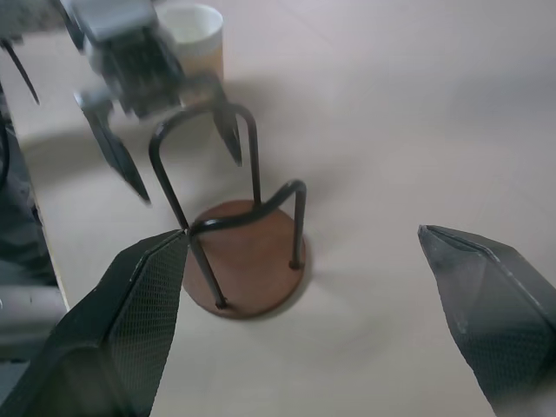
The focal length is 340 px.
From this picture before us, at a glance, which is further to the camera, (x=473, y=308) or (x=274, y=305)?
(x=274, y=305)

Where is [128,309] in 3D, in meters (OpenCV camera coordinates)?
(-0.027, 0.019, 0.063)

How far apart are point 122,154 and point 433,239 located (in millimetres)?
212

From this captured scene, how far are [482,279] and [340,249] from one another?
0.704 feet

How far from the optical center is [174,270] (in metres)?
0.09

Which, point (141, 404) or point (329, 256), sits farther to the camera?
point (329, 256)

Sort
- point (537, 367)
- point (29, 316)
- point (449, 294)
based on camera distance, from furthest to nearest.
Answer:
1. point (29, 316)
2. point (449, 294)
3. point (537, 367)

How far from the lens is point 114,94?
0.23 m

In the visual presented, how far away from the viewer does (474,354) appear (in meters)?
0.07

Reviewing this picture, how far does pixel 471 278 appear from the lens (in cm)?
7.7

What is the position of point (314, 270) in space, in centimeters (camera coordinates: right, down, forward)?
(3.3, 5.0, 27.8)

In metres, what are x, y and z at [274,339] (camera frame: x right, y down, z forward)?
(0.000, 0.095, 0.249)

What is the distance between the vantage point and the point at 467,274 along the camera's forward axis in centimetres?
7.8

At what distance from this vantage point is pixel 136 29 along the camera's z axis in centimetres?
22.2

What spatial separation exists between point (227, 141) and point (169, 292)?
0.20m

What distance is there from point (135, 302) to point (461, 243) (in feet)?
0.25

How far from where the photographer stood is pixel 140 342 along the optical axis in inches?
2.63

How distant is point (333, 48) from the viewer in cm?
46.6

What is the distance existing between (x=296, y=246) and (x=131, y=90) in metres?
0.17

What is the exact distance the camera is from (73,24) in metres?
0.23

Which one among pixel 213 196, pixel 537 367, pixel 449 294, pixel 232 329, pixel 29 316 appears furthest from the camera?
pixel 29 316

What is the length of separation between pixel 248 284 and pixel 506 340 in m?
0.21

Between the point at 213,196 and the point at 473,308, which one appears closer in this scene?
the point at 473,308
